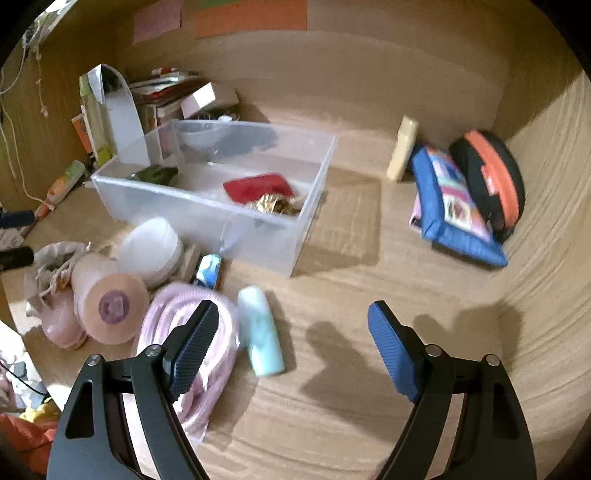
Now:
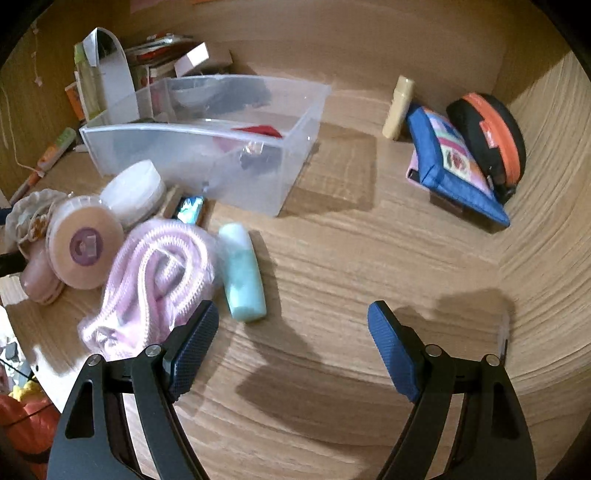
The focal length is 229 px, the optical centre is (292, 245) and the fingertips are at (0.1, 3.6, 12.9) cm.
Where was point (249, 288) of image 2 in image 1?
[268, 347]
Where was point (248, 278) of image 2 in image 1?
[267, 338]
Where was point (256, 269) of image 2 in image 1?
[274, 329]
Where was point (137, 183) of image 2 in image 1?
[157, 245]
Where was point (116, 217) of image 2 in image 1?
[141, 280]
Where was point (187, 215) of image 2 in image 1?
[206, 276]
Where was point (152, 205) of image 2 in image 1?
[172, 266]
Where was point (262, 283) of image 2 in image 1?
[279, 342]
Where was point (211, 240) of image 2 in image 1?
[233, 307]
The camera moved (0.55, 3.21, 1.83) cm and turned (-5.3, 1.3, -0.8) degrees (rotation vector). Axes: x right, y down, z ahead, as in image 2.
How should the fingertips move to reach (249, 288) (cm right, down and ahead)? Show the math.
Same point in image 1: (268, 347)
Lens distortion: too large to triangulate
Depth by eye ≈ 13.5 cm
Right of the camera = (x - centre x) × depth / focal length = (249 - 292) × 13.5 / 229 = -2.5 cm
Down from the camera = (y - centre y) × depth / focal length = (288 - 245) × 13.5 / 229 = 2.5 cm
From the fingertips = (right, down, depth) - fingertips = (-2.5, 2.5, 13.5) - (0.1, 3.6, 12.9) = (-2.6, -1.1, 0.6) cm
Is that point where the fingertips would close? maybe
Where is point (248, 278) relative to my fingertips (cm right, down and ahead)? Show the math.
Same point in image 1: (267, 338)
Lens distortion: too large to triangulate
Depth by eye ≈ 13.9 cm
Right of the camera ≈ -2.8 cm
Down from the camera ≈ 2.1 cm
From the fingertips = (right, down, depth) - fingertips = (-2.8, 2.1, 13.9) - (0.1, 3.6, 12.9) = (-2.9, -1.5, 1.0) cm
Is that point where the fingertips would close? maybe
